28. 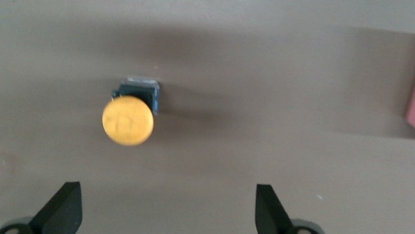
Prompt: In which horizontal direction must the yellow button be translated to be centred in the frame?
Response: right

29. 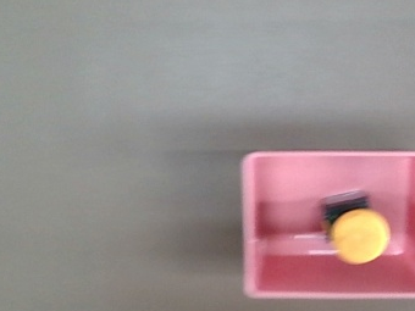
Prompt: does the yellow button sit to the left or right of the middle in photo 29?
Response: right

